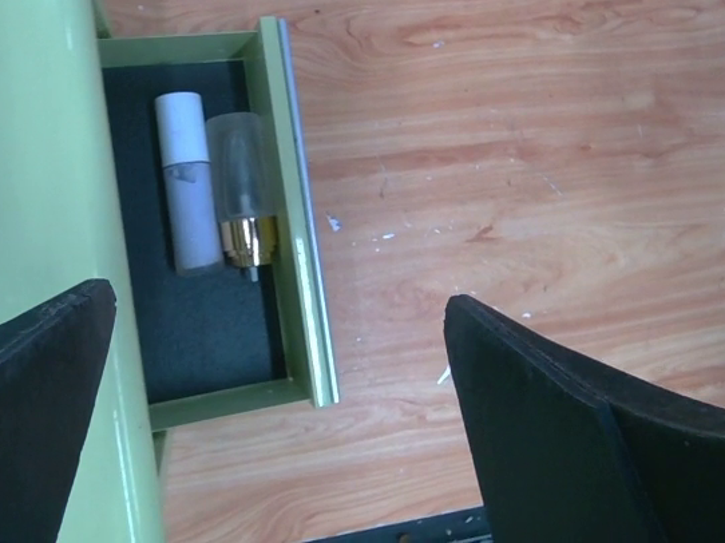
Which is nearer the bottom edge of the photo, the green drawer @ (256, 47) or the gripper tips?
The gripper tips.
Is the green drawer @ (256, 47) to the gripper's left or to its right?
left
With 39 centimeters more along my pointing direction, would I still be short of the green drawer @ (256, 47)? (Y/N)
N.
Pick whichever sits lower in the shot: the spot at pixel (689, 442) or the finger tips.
The spot at pixel (689, 442).
